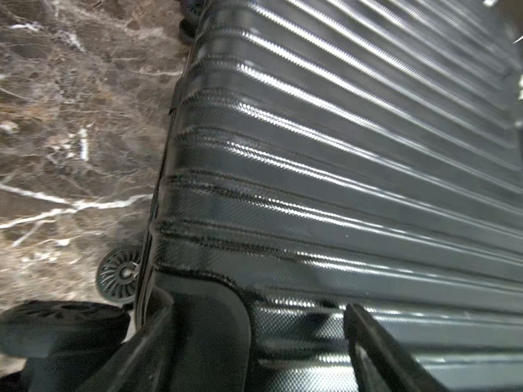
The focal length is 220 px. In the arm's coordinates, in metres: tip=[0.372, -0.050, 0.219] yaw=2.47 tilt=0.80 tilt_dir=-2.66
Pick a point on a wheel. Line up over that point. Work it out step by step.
Wheel: pixel (116, 276)
Going straight down, the gripper lands at: (259, 315)
Gap right in the picture ≈ -0.088 m
Gap up in the picture ≈ 0.000 m
Picture right, in the arm's axes = (cos(yaw), sin(yaw)) = (cos(2.47), sin(2.47)) = (-0.783, 0.622)
Picture up, in the arm's axes = (-sin(yaw), cos(yaw)) = (-0.622, -0.783)
Move = gap right · picture right + gap up · picture up = -0.088 · (-0.783, 0.622) + 0.000 · (-0.622, -0.783) = (0.069, -0.055) m
New position = tip + move = (0.372, -0.050) + (0.069, -0.055) = (0.441, -0.105) m
Length of the move = √(0.069² + (-0.055)²) = 0.088 m
Lined up to begin with (within 0.02 m)? 0.088 ≥ 0.02, so no
